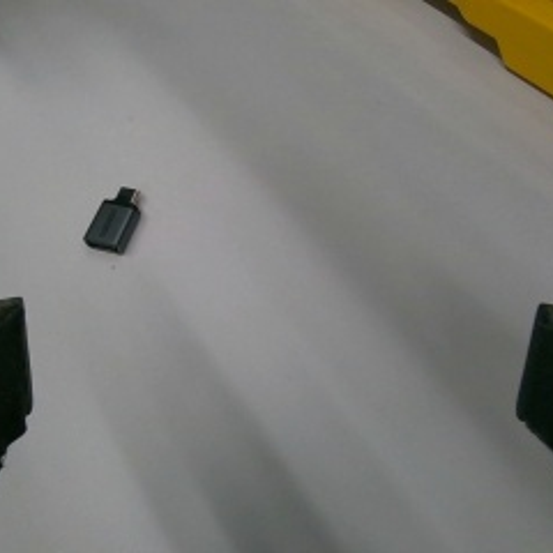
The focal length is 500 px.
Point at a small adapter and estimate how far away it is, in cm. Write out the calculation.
Pixel: (116, 217)
Edges: (97, 210), (135, 229)
Size in the image = √((135 − 97)² + (229 − 210)²) = 42 px
Real size ≈ 1.6 cm
Distance from the camera = focal length × real size ÷ size in the image = 500 × 1.6 ÷ 42 = 19.0 cm
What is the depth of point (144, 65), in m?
0.236
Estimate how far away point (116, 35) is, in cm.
24.8
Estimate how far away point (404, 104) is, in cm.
20.9
